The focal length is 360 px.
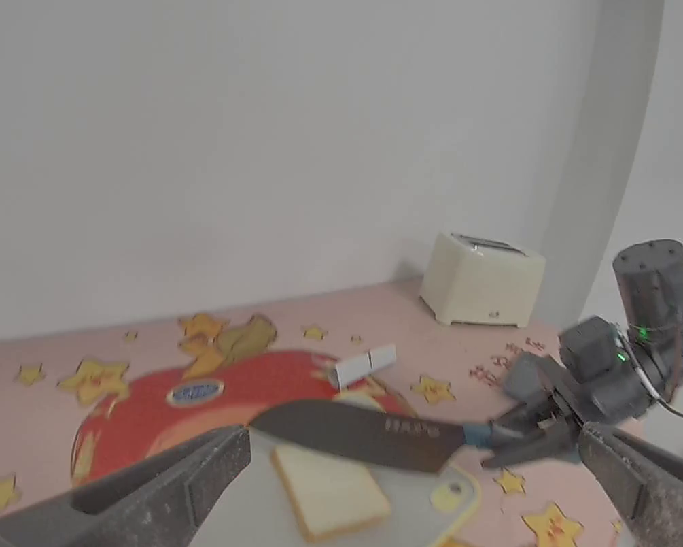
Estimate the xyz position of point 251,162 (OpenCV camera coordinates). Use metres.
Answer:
(-0.134, -0.159, 0.503)

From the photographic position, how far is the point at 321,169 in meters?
0.584

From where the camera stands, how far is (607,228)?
114.7 cm

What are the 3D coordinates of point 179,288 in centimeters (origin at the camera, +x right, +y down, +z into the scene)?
(-23.7, 2.3, 50.5)

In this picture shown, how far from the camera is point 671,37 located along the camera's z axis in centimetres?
78.4

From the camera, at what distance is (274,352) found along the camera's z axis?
1.588 ft

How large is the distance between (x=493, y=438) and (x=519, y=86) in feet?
3.207

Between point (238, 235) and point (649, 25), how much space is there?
1.738 meters

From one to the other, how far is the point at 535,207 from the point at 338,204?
37.61 inches

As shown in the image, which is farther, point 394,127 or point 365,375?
point 394,127

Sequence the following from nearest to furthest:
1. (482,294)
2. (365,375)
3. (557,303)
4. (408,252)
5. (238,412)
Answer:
(238,412) < (365,375) < (482,294) < (408,252) < (557,303)

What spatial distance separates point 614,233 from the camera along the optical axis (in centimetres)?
109.1

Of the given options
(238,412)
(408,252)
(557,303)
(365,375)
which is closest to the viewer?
(238,412)

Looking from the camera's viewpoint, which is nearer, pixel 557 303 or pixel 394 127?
pixel 394 127

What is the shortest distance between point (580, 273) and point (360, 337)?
118.3 centimetres

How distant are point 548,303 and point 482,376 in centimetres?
115.0

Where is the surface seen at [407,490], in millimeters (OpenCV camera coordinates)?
(55, 203, 296)

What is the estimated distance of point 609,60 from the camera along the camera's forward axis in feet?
3.539

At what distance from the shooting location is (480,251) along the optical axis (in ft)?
2.011

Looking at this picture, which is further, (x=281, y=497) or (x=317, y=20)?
(x=317, y=20)

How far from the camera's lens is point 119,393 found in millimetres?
348

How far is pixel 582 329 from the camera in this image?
0.214 meters

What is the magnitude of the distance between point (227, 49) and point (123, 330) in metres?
0.395
